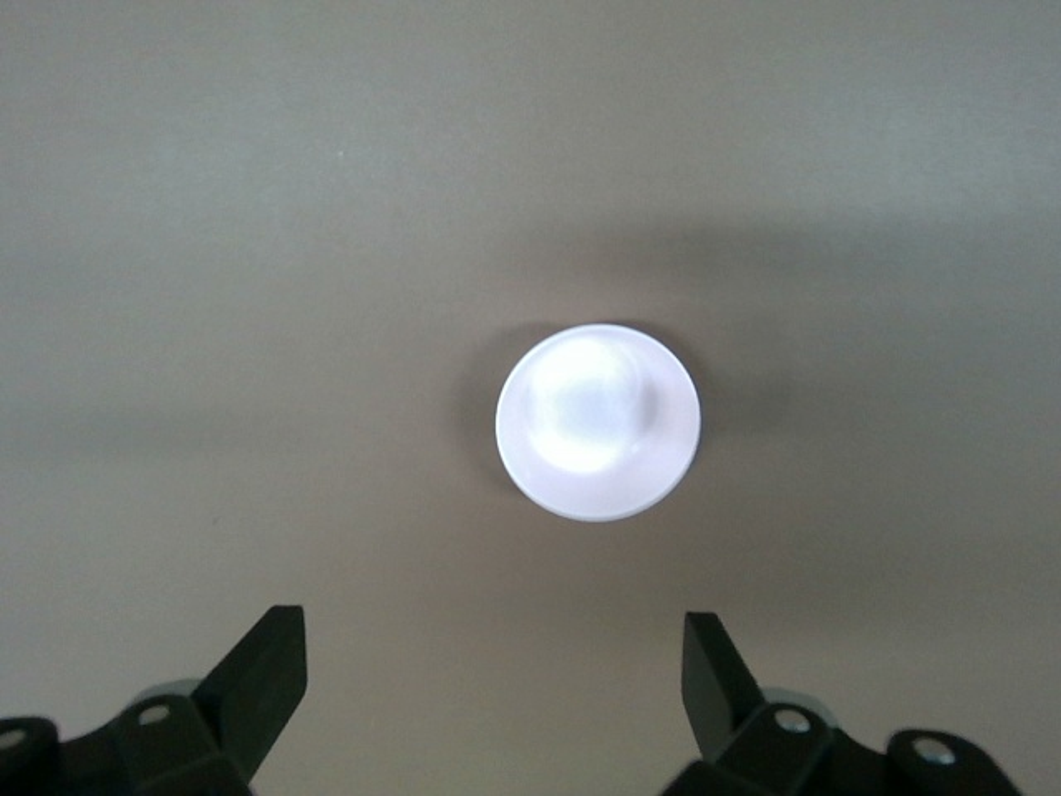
[request] Estimate depth: the white bowl.
[reply] 40.5 cm
[request] width of the white bowl?
[reply] 12.2 cm
